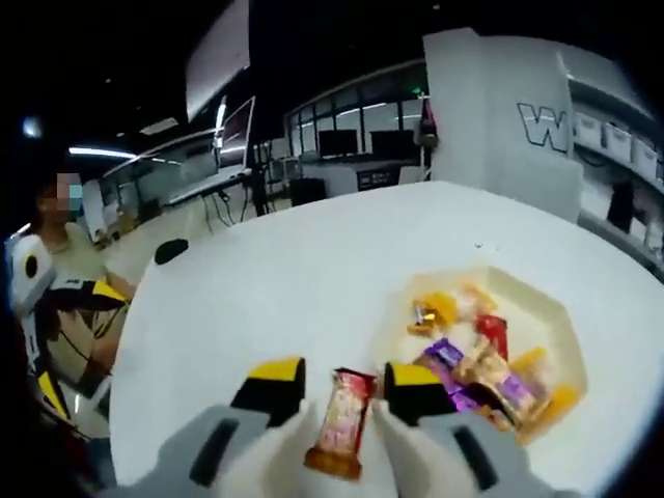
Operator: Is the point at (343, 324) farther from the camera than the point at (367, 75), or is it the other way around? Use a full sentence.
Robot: Given the point at (343, 324) and the point at (367, 75), the farther one from the lens is the point at (367, 75).
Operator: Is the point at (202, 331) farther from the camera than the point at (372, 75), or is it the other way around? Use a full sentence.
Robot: Given the point at (202, 331) and the point at (372, 75), the farther one from the lens is the point at (372, 75).
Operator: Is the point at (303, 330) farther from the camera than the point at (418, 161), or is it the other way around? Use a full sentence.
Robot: Given the point at (303, 330) and the point at (418, 161), the farther one from the lens is the point at (418, 161).
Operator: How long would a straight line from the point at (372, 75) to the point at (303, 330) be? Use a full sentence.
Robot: A string stretched from the point at (372, 75) to the point at (303, 330) would measure 414 cm.
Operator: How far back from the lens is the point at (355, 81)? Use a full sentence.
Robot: From where the picture was taken, the point at (355, 81) is about 296 cm away.
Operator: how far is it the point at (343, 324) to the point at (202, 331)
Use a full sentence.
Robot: The point at (343, 324) and the point at (202, 331) are 17 cm apart.
